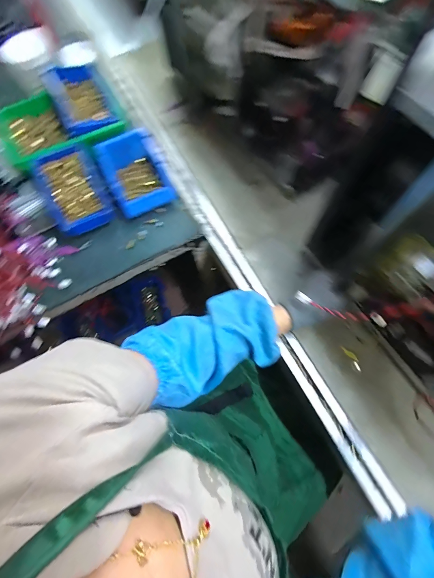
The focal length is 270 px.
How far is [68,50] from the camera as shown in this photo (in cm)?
71.1

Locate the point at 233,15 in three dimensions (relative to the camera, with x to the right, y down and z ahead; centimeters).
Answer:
(2.4, -39.7, 38.7)

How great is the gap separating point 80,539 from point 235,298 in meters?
0.309

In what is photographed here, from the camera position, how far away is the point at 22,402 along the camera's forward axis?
185 mm

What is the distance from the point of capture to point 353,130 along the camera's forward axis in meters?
0.489

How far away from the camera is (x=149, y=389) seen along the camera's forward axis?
0.291 meters

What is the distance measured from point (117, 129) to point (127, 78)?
0.306 meters

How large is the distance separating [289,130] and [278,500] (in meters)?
0.675

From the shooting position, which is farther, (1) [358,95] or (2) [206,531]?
(1) [358,95]

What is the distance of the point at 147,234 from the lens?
55.4 cm

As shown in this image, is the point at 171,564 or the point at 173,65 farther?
the point at 173,65

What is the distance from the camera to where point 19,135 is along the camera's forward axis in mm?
595

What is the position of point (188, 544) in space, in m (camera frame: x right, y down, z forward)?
(-0.020, 0.185, 0.193)

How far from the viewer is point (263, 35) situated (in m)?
0.426

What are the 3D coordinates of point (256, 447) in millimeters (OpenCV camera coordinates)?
(69, 276, 466)

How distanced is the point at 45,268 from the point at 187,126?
0.464 metres

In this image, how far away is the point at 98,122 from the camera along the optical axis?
552mm

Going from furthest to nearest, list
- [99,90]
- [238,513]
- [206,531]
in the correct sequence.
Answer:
[99,90] > [238,513] > [206,531]

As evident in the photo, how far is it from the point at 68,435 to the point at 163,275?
2.479 ft

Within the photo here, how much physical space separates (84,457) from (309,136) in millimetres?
611

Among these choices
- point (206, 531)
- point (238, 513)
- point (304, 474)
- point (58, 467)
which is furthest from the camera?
point (304, 474)

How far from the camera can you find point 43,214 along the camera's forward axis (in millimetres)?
565

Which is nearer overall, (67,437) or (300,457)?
(67,437)
